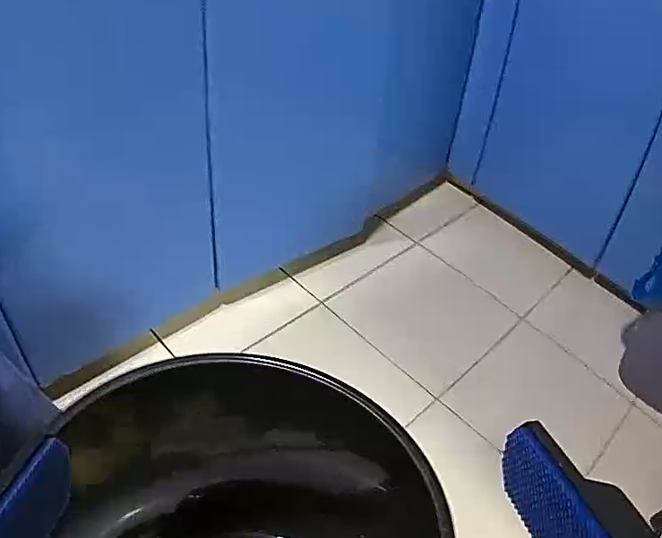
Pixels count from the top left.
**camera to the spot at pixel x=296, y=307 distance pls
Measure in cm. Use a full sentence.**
Relative to the camera, the spot at pixel x=296, y=307 sits at a depth of 106.0 centimetres.

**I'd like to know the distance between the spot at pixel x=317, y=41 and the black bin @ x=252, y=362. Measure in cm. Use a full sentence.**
The direct distance between the spot at pixel x=317, y=41 and the black bin @ x=252, y=362 works out to 66.5 centimetres.

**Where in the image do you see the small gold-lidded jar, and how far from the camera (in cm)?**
I don't see a small gold-lidded jar.

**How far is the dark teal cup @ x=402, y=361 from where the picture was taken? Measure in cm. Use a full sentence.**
I don't see any dark teal cup in this image.

